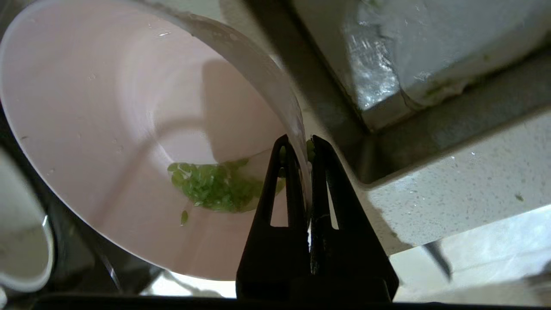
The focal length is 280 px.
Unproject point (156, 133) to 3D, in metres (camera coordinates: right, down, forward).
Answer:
(-0.083, -0.016, 0.193)

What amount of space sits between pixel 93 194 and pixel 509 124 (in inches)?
15.39

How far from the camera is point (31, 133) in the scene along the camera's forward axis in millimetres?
148

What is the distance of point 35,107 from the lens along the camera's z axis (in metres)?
0.146

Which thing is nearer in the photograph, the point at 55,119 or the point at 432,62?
the point at 55,119

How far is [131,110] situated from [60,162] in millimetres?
50

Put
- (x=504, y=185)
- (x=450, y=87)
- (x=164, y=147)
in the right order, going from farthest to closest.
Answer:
(x=450, y=87)
(x=504, y=185)
(x=164, y=147)

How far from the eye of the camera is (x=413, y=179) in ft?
1.143

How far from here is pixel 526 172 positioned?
0.301 m

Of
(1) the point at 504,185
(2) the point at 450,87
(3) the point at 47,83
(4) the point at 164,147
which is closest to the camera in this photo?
(3) the point at 47,83

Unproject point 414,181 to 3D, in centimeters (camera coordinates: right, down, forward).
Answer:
(17.5, 3.1, 34.8)

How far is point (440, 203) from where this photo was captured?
0.343m

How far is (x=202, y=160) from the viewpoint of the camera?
0.193 m

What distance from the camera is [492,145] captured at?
30.3 cm

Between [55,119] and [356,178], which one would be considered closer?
[55,119]

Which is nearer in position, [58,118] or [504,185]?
[58,118]

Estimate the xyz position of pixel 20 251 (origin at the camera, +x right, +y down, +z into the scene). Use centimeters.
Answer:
(-37.6, 14.0, 40.8)

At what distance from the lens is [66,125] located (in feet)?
0.527

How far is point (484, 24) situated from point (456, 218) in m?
0.317

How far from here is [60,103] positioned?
155mm

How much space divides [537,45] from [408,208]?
12.74 inches

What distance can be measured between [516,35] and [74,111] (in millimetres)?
573

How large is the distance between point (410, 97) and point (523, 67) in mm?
160
